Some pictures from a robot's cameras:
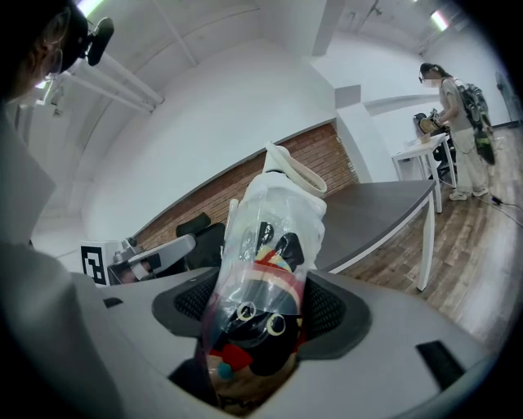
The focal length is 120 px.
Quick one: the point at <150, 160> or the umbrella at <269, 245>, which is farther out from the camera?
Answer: the point at <150, 160>
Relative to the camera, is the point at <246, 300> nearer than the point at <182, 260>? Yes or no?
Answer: yes
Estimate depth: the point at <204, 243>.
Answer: about 110.5 cm
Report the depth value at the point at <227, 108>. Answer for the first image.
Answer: about 106.6 cm
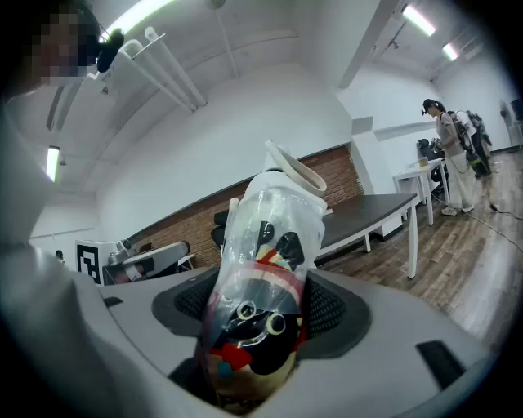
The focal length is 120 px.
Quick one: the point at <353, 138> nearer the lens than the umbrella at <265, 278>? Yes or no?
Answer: no
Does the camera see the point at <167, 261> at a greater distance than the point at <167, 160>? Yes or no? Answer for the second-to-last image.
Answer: no
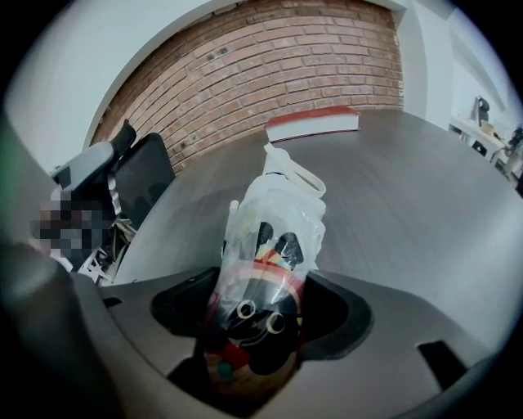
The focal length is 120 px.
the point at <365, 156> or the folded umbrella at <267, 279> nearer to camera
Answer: the folded umbrella at <267, 279>
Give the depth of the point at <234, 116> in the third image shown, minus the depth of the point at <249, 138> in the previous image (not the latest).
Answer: -86.0 cm
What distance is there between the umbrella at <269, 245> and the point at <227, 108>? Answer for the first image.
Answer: about 149.9 cm
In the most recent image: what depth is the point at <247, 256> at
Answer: about 6.2 cm
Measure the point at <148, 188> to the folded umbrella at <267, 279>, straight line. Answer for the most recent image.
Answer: about 85.7 cm
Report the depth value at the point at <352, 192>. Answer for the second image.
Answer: about 146.1 cm
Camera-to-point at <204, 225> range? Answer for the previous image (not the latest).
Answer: about 168.9 cm
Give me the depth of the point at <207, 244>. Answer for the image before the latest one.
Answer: about 169.4 cm
